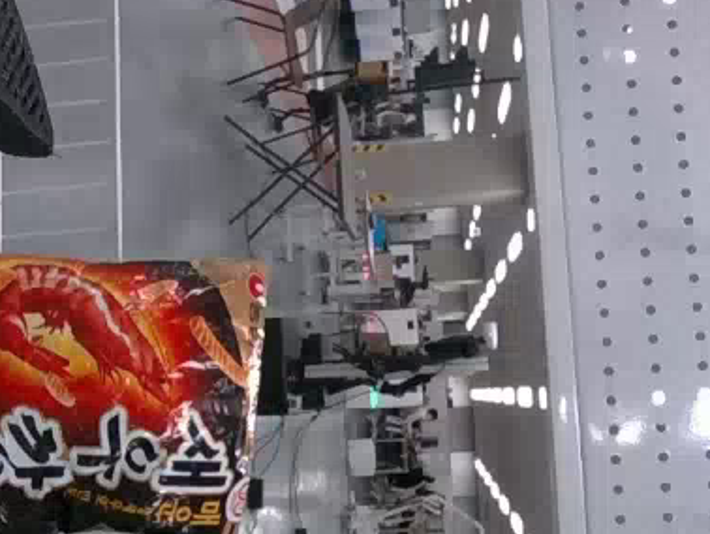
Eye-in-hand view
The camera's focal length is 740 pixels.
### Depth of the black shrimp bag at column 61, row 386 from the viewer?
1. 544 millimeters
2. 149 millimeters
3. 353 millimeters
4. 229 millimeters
3. 353 millimeters

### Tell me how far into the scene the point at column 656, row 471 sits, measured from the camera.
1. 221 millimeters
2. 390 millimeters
2. 390 millimeters

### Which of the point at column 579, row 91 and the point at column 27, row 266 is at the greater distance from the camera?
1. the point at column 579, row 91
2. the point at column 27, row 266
1. the point at column 579, row 91

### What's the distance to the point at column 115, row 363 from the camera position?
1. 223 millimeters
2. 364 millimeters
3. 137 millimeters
2. 364 millimeters

